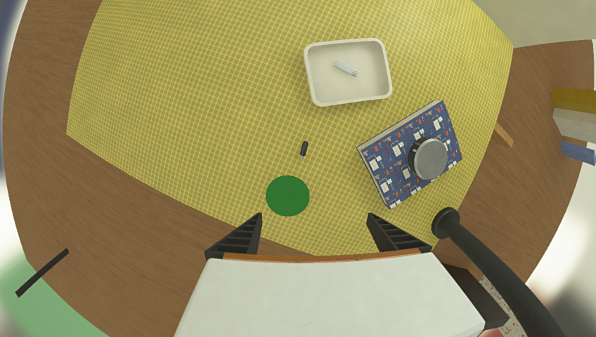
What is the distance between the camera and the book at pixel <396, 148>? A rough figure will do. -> About 40 centimeters.
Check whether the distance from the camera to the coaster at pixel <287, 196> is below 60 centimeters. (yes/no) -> Yes.
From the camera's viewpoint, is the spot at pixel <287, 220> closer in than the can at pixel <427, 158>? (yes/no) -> No.
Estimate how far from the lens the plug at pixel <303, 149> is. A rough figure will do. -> Its depth is about 43 centimeters.
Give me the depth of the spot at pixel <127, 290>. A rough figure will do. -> Depth: 163 centimeters.
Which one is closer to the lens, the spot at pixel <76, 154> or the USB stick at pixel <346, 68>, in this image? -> The USB stick at pixel <346, 68> is nearer.
